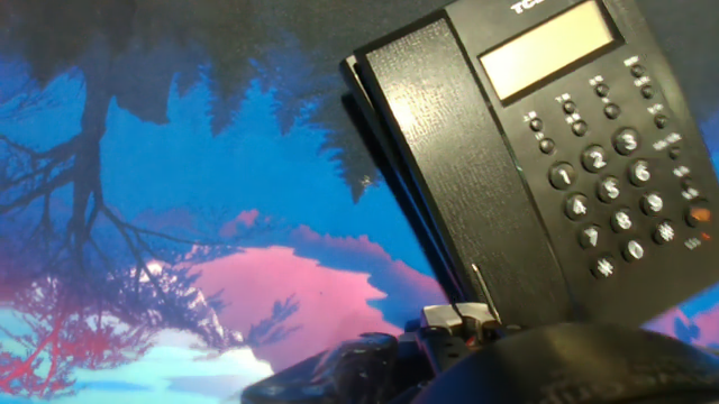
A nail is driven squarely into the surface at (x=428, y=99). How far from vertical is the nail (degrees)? 4
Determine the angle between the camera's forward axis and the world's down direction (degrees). 4
